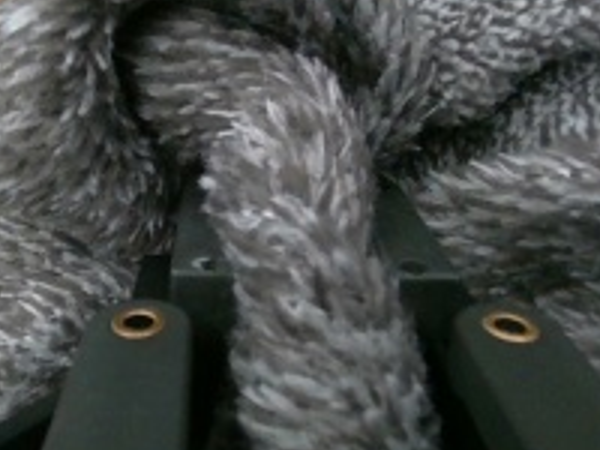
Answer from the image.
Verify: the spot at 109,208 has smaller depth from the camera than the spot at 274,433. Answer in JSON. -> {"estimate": false}
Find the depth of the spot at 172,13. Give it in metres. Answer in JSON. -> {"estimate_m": 0.085}
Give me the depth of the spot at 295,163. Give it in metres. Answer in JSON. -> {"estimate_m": 0.079}
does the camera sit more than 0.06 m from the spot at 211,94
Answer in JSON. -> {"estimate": true}
